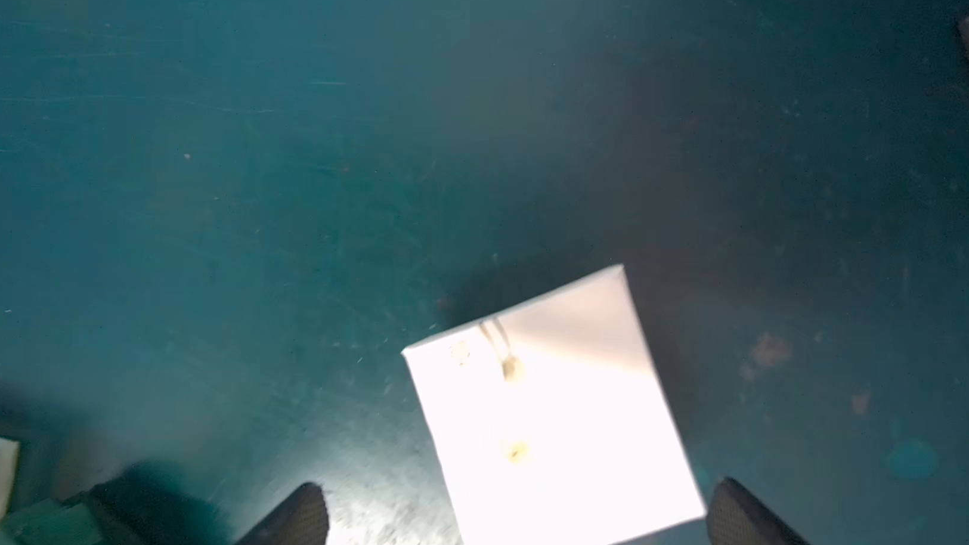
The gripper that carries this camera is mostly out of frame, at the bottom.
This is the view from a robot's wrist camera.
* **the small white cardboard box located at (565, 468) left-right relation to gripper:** Right
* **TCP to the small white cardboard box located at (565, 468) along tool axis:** 1.7 inches
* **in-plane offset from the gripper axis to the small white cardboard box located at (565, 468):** Right: 0.7 inches and down: 1.3 inches
